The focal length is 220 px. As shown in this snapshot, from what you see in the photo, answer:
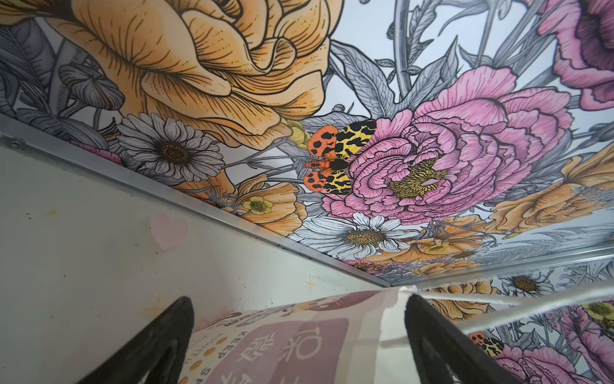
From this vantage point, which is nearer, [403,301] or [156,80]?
[403,301]

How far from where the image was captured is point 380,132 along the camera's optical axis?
0.936ft

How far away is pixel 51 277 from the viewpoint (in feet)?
0.685

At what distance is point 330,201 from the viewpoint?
0.414 m

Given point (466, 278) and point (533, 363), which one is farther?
point (466, 278)

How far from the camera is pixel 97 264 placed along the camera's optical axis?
0.238m

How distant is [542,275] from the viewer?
2.501 feet

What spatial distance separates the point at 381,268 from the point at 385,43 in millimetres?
747

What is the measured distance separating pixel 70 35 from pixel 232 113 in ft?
0.465

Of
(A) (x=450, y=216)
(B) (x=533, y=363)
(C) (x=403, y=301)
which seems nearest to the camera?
(C) (x=403, y=301)

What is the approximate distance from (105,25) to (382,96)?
263 mm

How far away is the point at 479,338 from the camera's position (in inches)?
31.15

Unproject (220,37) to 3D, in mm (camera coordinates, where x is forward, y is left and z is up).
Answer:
(186, 76, 127)

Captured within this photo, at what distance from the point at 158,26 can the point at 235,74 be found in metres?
0.068

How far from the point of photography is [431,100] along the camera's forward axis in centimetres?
25.2

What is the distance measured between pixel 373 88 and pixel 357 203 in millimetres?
228

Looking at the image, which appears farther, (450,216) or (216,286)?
(450,216)

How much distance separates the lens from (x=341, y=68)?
214 mm

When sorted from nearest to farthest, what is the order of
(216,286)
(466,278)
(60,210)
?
(60,210), (216,286), (466,278)

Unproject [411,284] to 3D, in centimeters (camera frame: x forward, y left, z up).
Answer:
(96.8, -44.8, -36.9)

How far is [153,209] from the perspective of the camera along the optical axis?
30.4 centimetres

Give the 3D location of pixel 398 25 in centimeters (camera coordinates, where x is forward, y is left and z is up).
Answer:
(18.8, -7.9, 13.6)

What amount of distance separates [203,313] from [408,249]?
0.554 metres
